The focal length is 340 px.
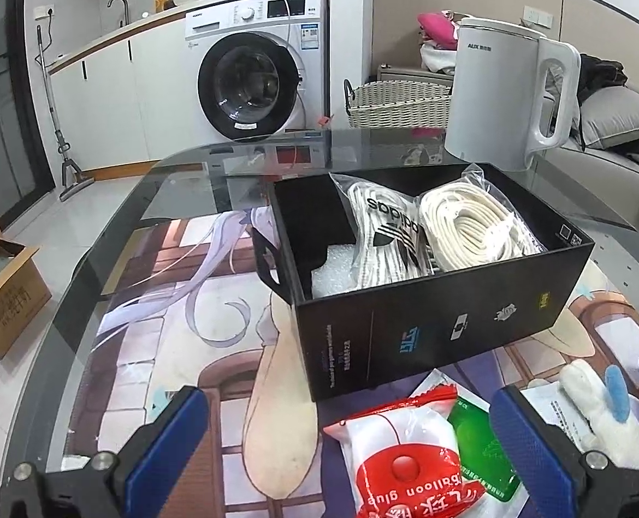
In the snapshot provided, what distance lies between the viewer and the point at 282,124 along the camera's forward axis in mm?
1262

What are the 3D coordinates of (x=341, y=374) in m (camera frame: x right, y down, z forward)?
(0.010, 0.056, 0.156)

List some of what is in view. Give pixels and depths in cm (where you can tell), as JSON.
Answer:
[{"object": "printed mat", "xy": [177, 365], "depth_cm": 19.0}, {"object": "bagged white rope", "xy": [473, 222]}, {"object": "black box", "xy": [439, 321], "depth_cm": 15.1}, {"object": "red-and-white packet", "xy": [401, 479], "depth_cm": 10.8}, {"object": "green packet", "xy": [483, 465], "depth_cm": 12.3}, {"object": "washing machine", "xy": [259, 71], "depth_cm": 127.6}]

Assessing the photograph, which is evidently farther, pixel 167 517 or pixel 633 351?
pixel 633 351

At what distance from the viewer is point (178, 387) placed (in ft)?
0.580

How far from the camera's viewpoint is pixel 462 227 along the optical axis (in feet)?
0.631

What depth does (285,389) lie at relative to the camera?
0.575ft

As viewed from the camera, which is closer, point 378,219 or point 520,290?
point 520,290

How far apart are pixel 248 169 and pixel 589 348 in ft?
1.460

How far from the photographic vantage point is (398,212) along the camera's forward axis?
0.678ft

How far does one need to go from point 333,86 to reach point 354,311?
4.383 feet

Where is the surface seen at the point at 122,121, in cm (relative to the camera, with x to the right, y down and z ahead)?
(-112.5, -79.5, 154.9)

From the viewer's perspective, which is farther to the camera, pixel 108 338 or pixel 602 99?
pixel 602 99

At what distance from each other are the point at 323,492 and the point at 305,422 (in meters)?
0.039

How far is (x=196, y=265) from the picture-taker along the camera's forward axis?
0.891 feet

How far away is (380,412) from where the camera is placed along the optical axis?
134 millimetres

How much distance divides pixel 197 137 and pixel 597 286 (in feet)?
5.552

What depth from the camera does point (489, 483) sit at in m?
0.115
